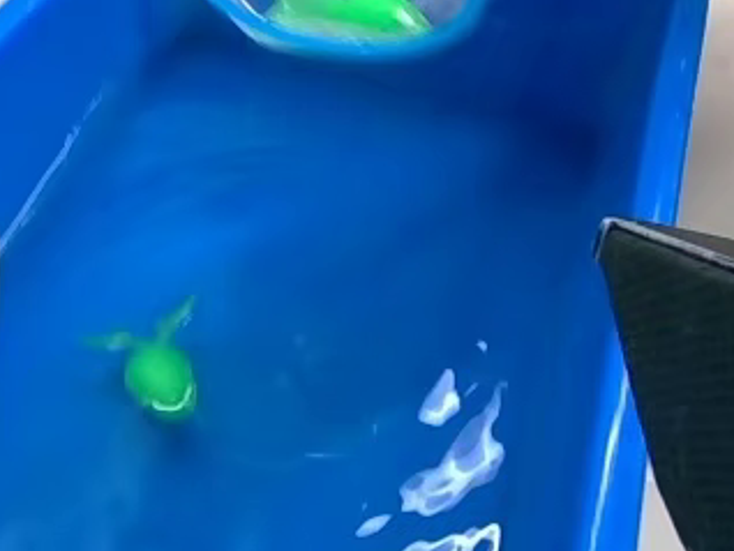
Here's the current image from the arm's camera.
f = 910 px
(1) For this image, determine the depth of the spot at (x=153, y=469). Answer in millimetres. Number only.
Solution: 226
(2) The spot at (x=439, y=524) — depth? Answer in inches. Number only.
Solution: 8.9
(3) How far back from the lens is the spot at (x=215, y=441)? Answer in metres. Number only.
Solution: 0.232
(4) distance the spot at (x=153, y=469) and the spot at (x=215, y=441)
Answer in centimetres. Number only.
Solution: 1.8
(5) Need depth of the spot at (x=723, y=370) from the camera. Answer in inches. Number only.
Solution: 3.1
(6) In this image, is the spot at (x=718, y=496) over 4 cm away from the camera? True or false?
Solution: true
